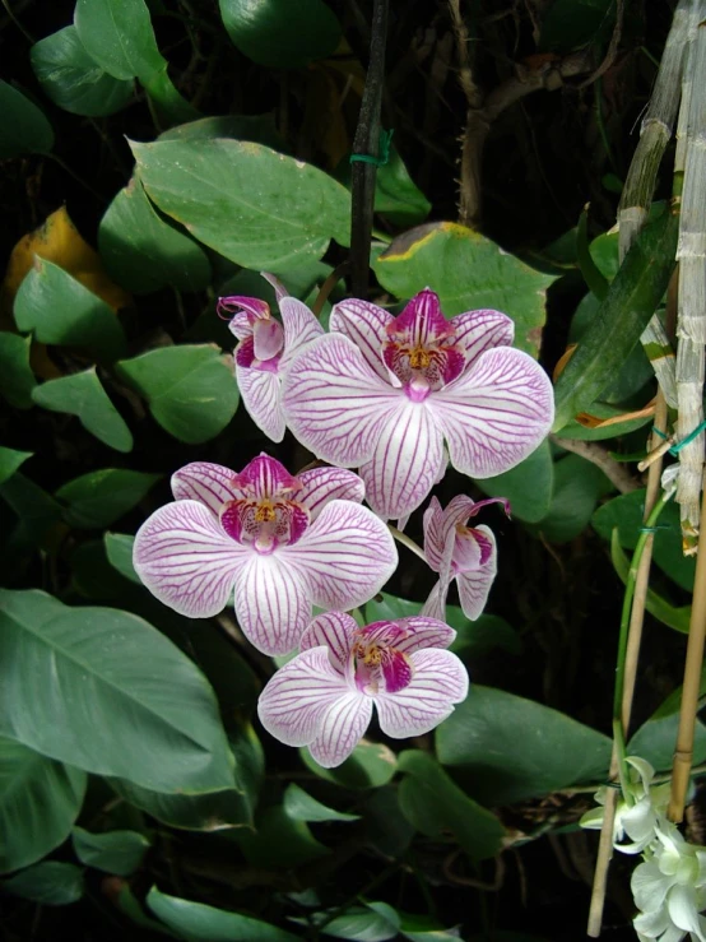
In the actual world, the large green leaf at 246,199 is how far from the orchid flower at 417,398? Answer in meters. About 0.165 m
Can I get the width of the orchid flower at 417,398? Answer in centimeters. About 8.7 cm
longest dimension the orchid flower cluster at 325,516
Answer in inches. About 6.1 in
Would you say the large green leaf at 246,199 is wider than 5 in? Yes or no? No
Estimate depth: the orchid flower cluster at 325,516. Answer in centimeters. About 44.6 cm
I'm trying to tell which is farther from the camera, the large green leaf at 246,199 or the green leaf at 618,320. The large green leaf
